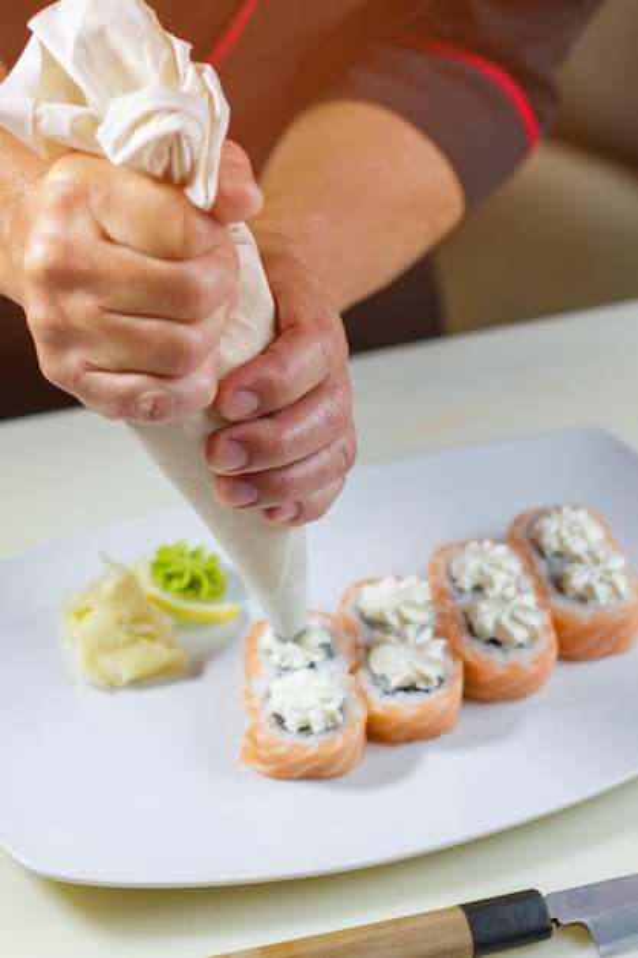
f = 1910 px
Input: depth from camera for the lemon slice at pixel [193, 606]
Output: 26.1 inches
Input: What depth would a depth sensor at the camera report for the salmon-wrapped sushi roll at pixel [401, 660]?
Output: 24.5 inches
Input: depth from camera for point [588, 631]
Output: 25.0 inches
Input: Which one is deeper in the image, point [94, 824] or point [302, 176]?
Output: point [302, 176]
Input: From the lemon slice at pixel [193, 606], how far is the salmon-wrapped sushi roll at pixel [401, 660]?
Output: 3.2 inches
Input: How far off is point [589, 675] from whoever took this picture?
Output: 25.0 inches
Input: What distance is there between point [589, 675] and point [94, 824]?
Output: 6.8 inches
